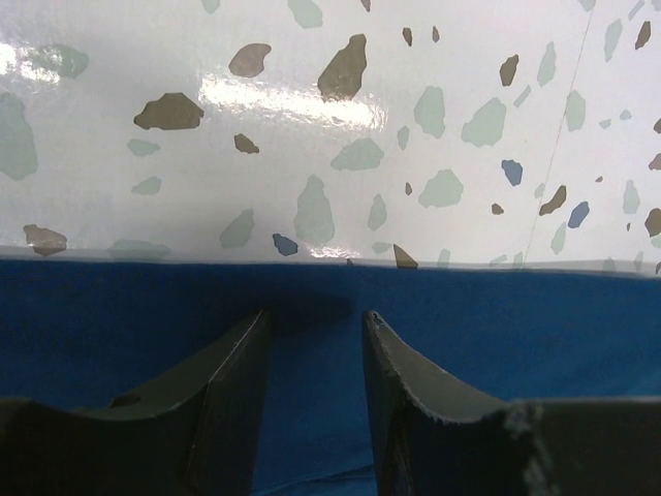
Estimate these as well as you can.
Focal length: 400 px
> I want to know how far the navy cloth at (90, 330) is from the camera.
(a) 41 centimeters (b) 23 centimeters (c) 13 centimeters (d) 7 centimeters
(c)
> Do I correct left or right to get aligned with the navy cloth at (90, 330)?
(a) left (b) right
(a)
